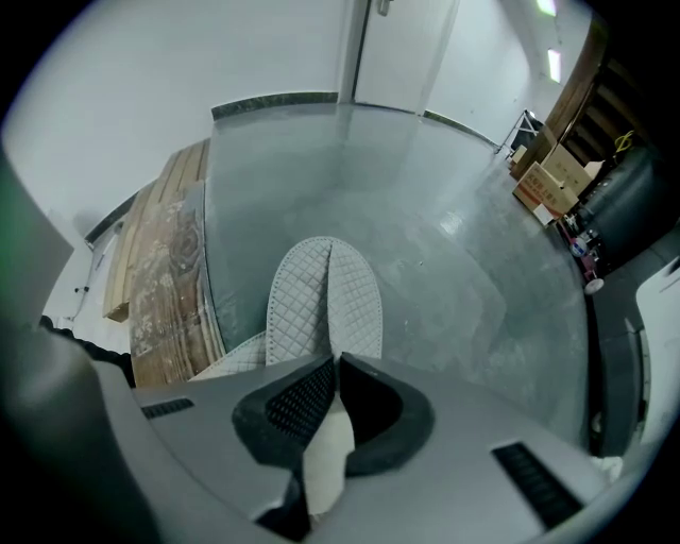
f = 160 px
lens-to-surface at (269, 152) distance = 35.4 cm
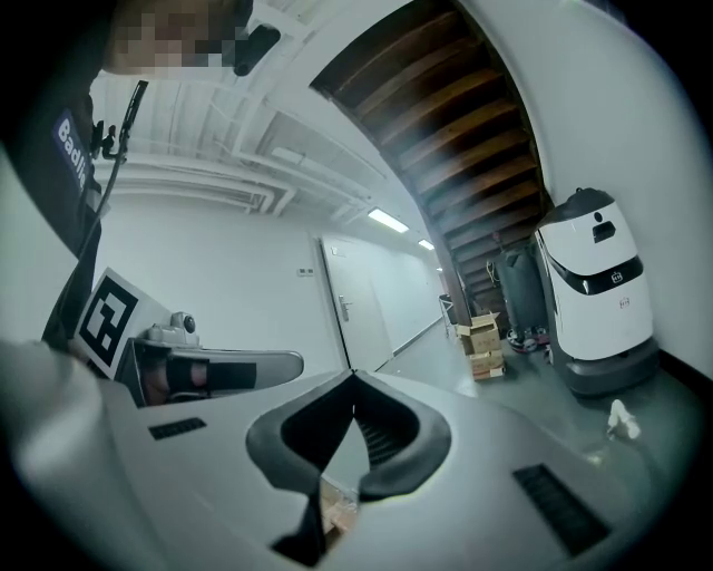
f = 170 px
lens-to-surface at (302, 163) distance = 134.2 cm
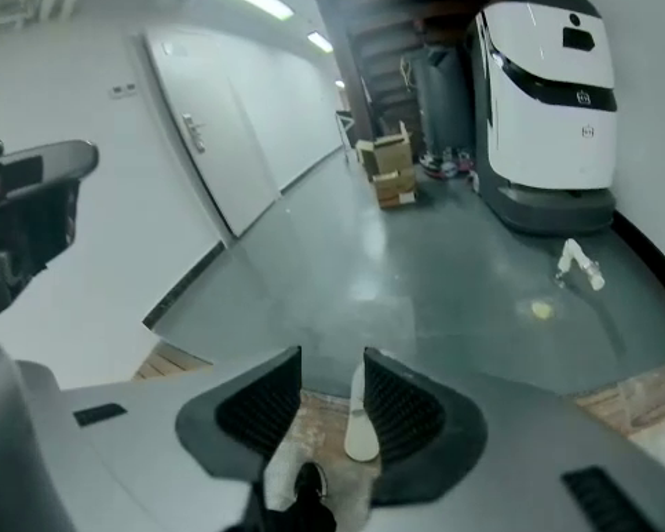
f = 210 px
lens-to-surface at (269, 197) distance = 228.7 cm
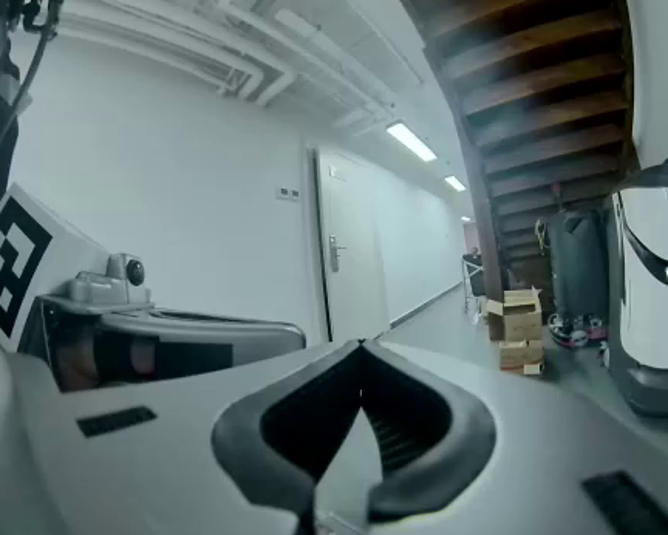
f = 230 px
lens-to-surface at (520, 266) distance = 240.5 cm
